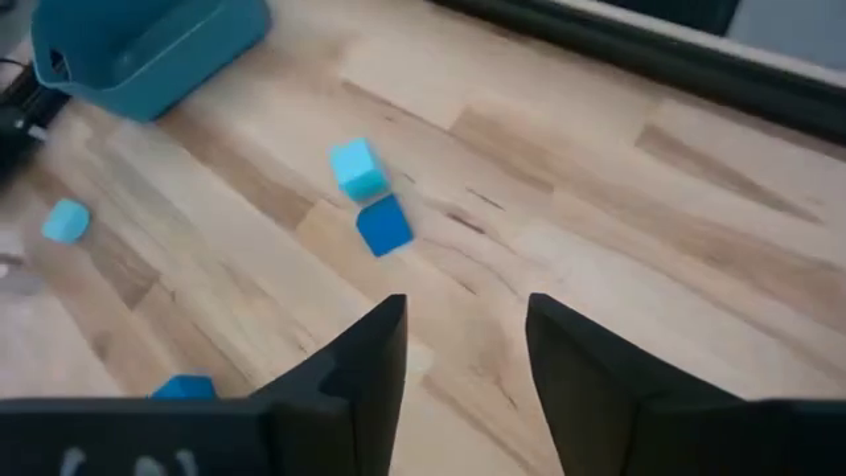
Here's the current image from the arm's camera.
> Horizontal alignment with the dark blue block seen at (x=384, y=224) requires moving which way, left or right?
left
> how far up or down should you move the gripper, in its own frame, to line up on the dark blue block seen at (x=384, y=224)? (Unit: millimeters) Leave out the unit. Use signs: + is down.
35
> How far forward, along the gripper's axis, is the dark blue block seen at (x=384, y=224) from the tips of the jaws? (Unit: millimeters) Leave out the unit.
185
